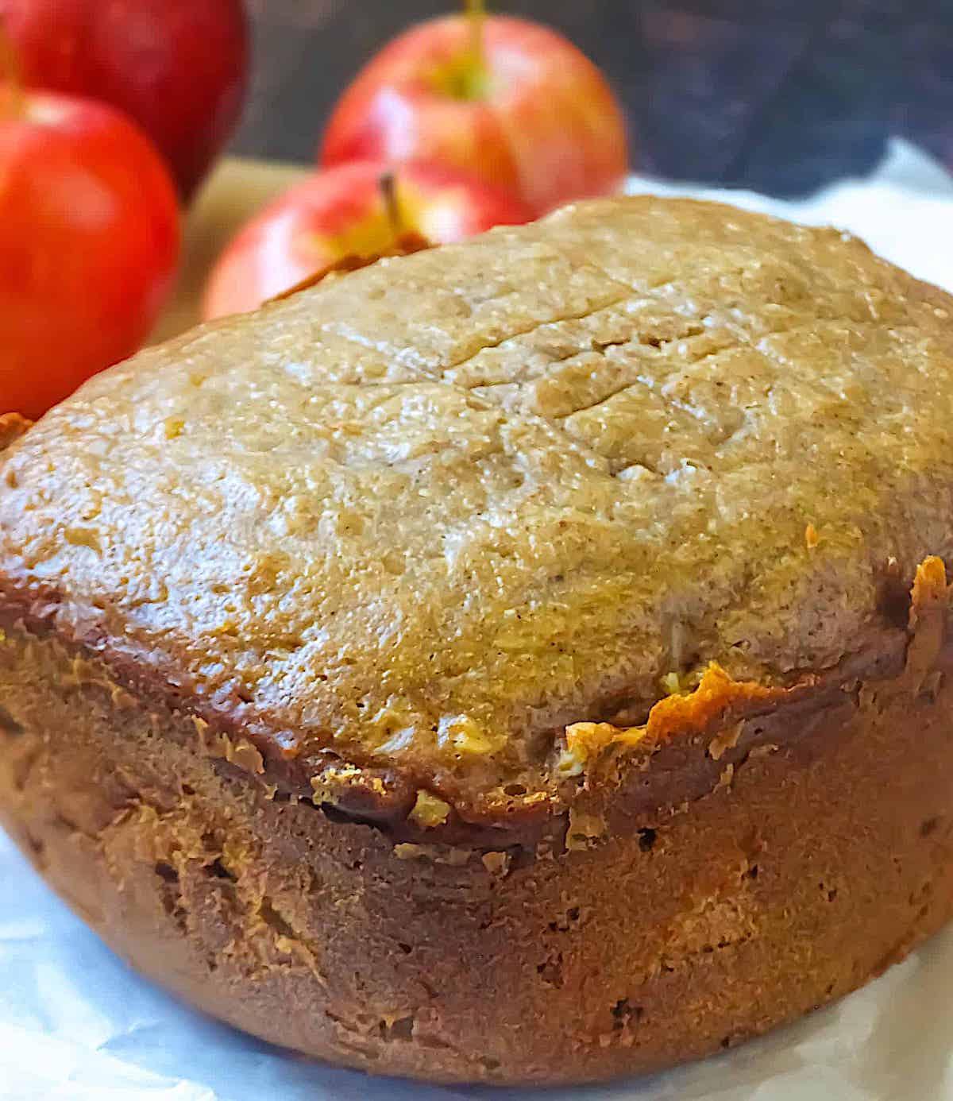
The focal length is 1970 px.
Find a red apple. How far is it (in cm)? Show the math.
Position in the image: (348, 227)
Edges: (214, 271), (504, 191)
Size in the image = sqrt((504 - 214)^2 + (271 - 191)^2) = 301 px
Actual size: about 6.9 cm
Depth = focal length * actual size / size in the image = 1970 * 6.9 / 301 = 45.2 cm
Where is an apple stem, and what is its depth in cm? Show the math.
Position in the image: (391, 202)
Edges: (384, 171), (397, 238)
Size in the image = sqrt((397 - 384)^2 + (238 - 171)^2) = 68 px
Actual size: about 1.5 cm
Depth = focal length * actual size / size in the image = 1970 * 1.5 / 68 = 43.5 cm
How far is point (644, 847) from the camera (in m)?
0.292
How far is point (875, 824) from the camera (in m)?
0.308
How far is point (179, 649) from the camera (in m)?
0.291
